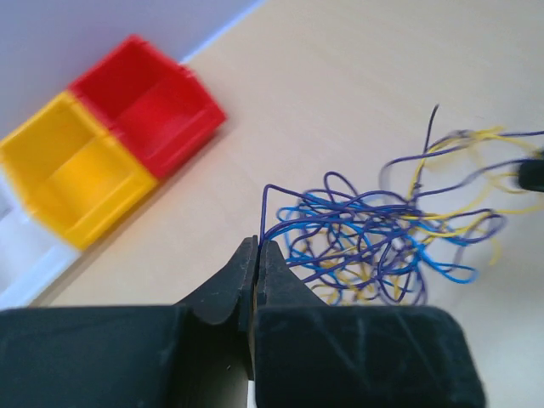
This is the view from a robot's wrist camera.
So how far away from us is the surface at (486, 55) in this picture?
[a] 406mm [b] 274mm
[a] 406mm
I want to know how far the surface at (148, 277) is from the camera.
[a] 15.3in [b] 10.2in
[a] 15.3in
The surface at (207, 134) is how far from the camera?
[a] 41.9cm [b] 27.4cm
[a] 41.9cm
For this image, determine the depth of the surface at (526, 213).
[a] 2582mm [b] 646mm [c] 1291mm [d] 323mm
[d] 323mm
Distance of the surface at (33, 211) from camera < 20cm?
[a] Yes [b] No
[b] No
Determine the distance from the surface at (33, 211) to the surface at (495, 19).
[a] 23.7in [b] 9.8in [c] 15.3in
[a] 23.7in
